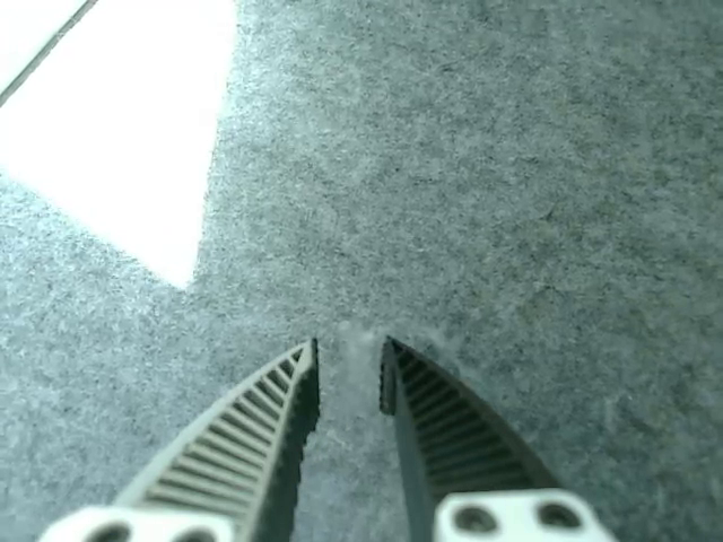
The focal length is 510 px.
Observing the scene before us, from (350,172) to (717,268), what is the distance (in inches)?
5.81

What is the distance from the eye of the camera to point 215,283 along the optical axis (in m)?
0.20

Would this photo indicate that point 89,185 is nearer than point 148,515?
No

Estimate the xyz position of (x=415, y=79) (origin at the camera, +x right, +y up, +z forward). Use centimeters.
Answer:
(2.5, 8.7, 23.1)

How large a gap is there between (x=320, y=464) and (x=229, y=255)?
0.283 ft

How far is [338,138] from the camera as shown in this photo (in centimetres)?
22.0

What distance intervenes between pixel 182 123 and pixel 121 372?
109 millimetres

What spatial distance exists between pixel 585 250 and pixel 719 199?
0.202 ft

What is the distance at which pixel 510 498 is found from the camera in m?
0.08

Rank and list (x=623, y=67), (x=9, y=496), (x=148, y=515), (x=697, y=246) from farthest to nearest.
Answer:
(x=623, y=67), (x=697, y=246), (x=9, y=496), (x=148, y=515)

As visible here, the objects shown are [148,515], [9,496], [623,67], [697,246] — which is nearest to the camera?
[148,515]

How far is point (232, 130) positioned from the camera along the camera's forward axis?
223 millimetres

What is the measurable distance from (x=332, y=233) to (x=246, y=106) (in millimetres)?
73

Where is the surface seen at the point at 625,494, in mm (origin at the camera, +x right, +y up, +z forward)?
(87, -73, 168)

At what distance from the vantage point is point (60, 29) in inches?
9.61

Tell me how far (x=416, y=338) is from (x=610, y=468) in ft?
0.25

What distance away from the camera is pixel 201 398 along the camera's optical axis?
0.18 meters

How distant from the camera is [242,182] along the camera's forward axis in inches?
8.42

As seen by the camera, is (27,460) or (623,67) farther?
(623,67)

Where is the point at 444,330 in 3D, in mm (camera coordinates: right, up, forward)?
(32, -22, 189)

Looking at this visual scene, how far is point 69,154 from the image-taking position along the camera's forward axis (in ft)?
0.72

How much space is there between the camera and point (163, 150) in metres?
0.22

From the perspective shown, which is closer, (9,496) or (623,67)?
(9,496)
